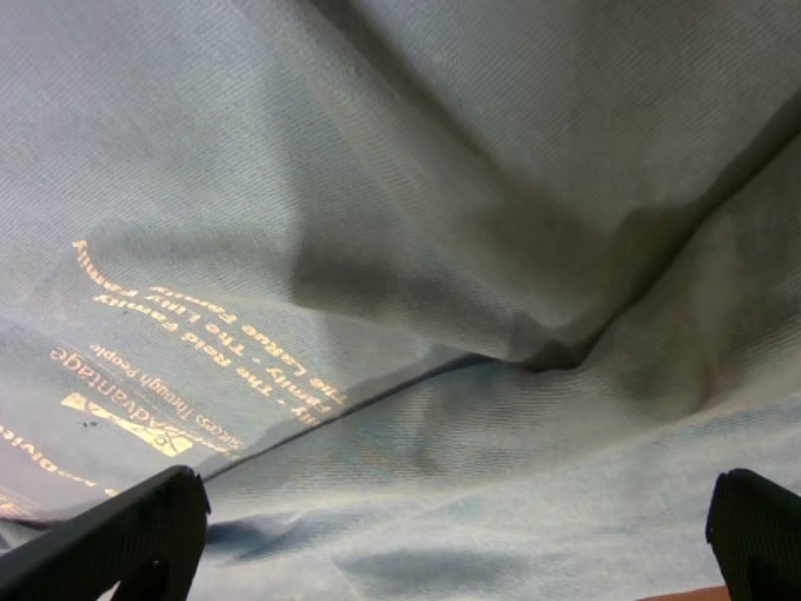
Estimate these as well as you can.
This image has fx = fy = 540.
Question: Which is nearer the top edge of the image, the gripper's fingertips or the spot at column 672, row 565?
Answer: the gripper's fingertips

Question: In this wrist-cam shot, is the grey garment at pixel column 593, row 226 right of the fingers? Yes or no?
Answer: yes

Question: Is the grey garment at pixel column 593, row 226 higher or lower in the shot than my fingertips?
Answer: higher

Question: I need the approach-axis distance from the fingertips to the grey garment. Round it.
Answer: 3 cm

